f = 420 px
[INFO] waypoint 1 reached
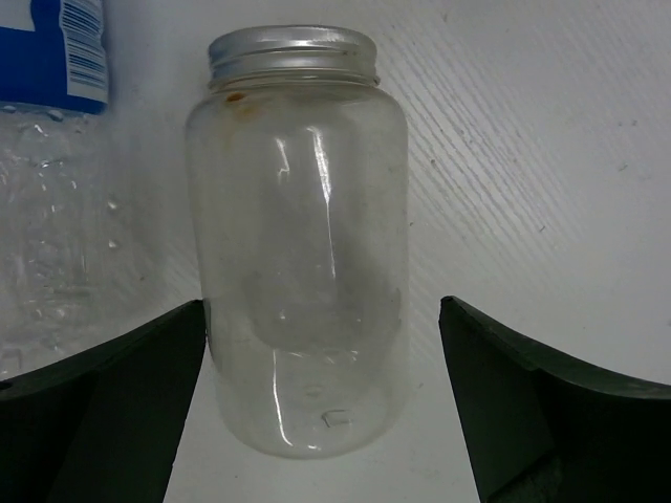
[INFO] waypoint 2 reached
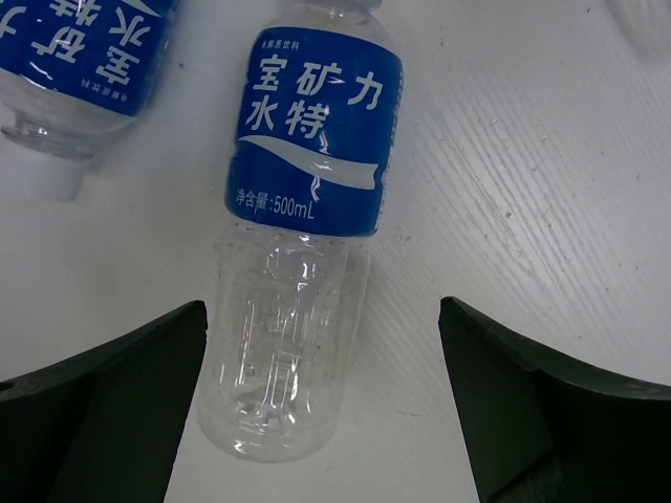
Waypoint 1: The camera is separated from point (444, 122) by 173 millimeters.
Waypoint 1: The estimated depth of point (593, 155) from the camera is 180 millimeters.
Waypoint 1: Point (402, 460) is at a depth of 213 millimeters.
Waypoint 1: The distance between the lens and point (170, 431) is 117 millimeters.
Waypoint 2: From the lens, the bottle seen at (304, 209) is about 142 millimeters away.
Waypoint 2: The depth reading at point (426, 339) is 214 millimeters.
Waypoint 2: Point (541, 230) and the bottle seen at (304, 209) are 127 millimeters apart.
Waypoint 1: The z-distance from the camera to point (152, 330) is 112 millimeters.
